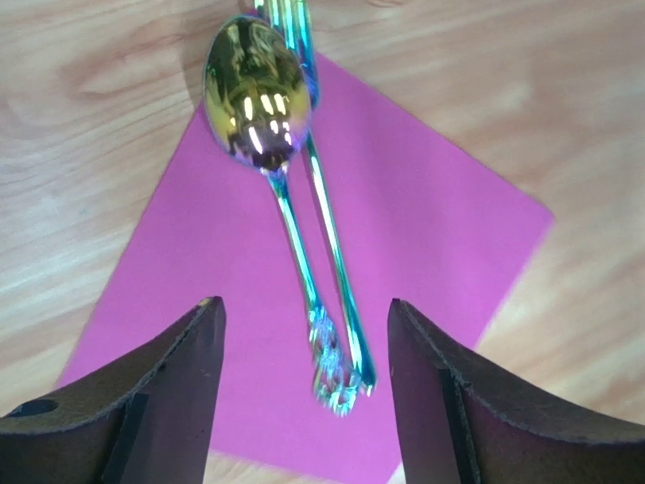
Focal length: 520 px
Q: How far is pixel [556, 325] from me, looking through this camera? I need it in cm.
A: I'd estimate 32 cm.
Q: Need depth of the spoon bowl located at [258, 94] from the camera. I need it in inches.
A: 7 in.
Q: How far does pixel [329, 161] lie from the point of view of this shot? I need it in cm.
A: That's 24 cm.
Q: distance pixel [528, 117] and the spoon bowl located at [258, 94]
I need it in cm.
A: About 16 cm, straight-line.
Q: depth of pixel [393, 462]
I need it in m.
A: I'd say 0.32 m.
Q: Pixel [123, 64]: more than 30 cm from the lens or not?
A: Nope
